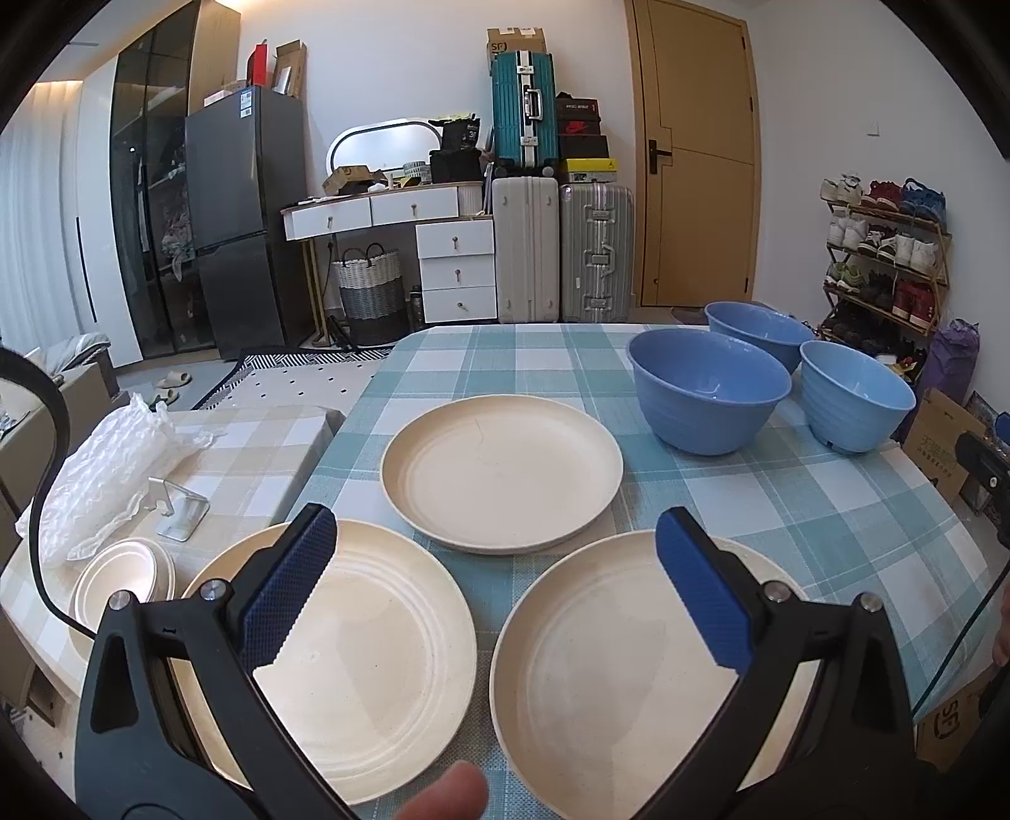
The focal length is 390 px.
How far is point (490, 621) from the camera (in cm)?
24.4
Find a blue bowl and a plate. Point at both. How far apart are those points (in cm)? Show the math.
Blue bowl: pixel (689, 408), depth ~ 33.3 cm
Plate: pixel (481, 474), depth ~ 39.2 cm
Difference across the image ~ 20.8 cm
Depth difference = 39.2 - 33.3 = 5.9 cm
Distance = sqrt(difference across the image**2 + depth difference**2) = sqrt(20.8**2 + 5.9**2) = 21.6 cm
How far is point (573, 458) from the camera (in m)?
0.396
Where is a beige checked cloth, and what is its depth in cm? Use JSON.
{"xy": [264, 453], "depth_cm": 59.4}
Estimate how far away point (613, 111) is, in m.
2.003
